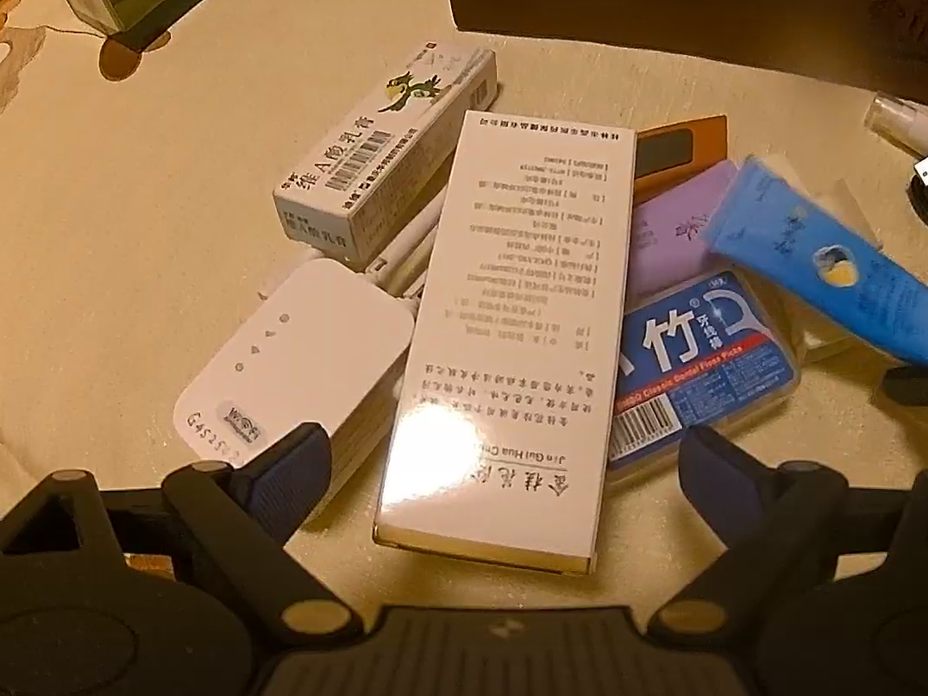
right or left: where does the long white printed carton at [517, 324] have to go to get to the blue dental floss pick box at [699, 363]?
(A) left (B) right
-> B
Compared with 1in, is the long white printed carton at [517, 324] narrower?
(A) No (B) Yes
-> A
